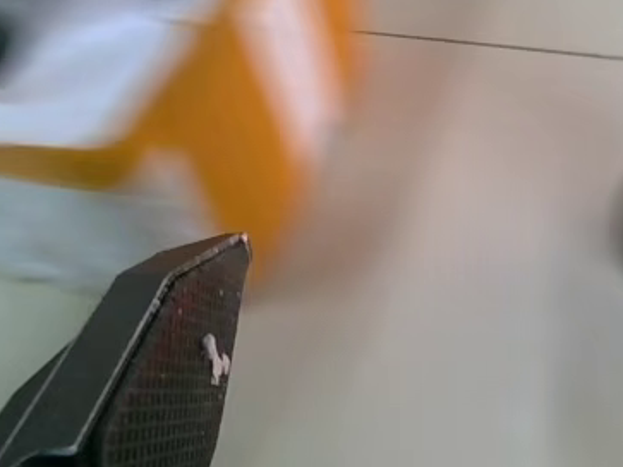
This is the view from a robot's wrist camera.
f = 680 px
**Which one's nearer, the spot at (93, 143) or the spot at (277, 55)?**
the spot at (93, 143)

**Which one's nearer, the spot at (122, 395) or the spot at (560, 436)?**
the spot at (122, 395)

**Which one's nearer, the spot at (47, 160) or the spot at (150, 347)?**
the spot at (150, 347)

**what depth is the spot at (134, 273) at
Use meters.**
roughly 0.080 m

